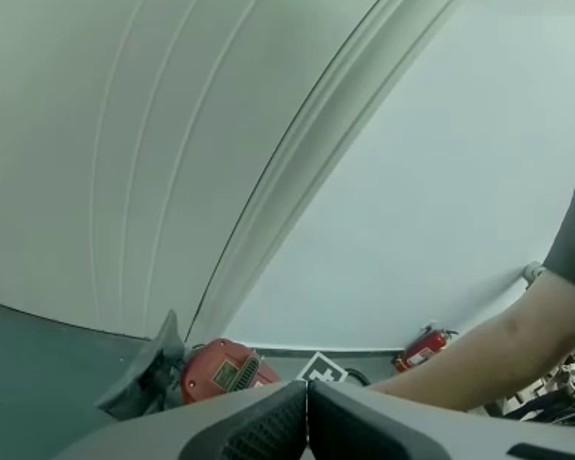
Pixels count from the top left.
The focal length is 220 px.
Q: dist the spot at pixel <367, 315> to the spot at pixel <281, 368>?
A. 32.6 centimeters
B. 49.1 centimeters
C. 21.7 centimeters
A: B.
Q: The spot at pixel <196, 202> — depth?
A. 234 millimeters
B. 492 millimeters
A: B.
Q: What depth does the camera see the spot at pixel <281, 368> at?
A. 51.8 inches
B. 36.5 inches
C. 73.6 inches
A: B.
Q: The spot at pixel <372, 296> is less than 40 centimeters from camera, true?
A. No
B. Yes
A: A.
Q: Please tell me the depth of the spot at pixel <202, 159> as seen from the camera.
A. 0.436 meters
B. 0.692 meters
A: A.
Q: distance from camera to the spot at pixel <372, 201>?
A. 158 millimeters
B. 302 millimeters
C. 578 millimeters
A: C.
